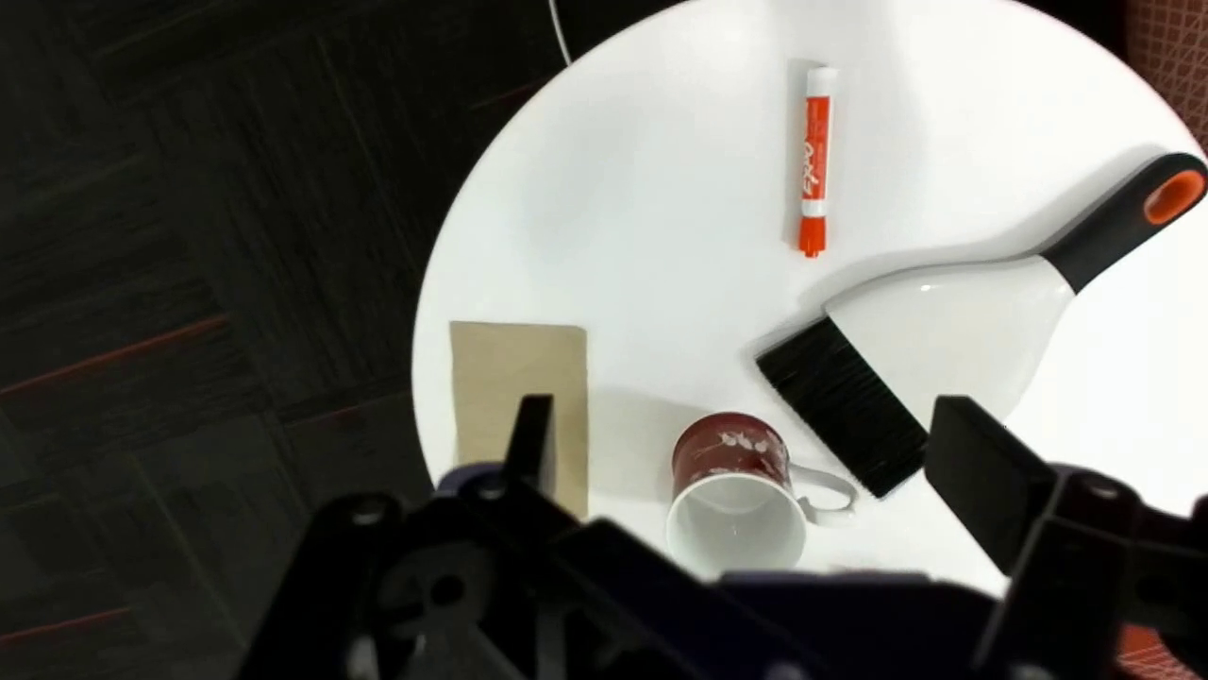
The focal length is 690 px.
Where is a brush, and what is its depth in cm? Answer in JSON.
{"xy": [945, 341], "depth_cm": 46.7}
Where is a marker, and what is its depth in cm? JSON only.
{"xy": [815, 156], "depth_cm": 44.9}
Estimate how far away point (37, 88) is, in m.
1.25
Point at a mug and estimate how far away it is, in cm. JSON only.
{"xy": [730, 452], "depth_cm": 46.7}
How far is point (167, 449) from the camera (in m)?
1.54
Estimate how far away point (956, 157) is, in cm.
45.3
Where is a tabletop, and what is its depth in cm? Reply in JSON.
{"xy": [651, 227], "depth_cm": 48.8}
